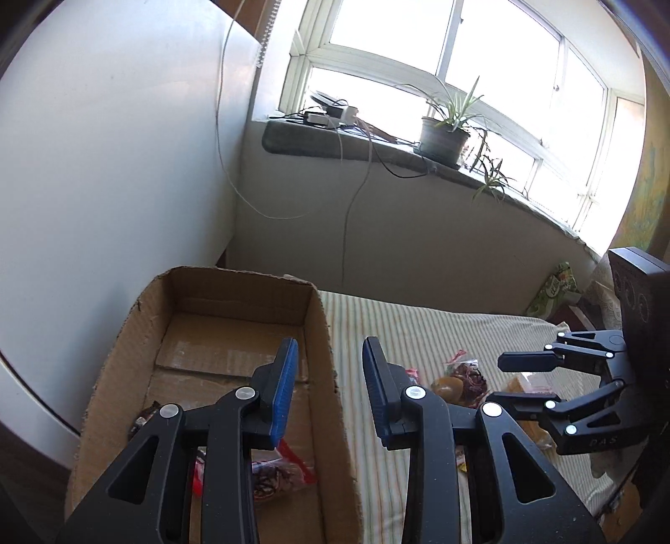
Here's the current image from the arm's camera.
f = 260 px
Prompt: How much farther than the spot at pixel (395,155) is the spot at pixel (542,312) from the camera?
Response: ~237 millimeters.

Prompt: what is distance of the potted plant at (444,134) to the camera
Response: ~538 millimeters.

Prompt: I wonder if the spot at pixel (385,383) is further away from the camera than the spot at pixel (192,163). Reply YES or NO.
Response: NO.

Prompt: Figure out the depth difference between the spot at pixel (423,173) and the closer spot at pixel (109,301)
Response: ~376 millimeters.

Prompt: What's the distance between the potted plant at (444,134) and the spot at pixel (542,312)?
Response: ~810 millimeters.

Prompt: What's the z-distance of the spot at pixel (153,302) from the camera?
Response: ~204 millimeters.

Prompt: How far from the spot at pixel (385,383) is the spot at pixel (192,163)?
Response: ~385 millimeters.

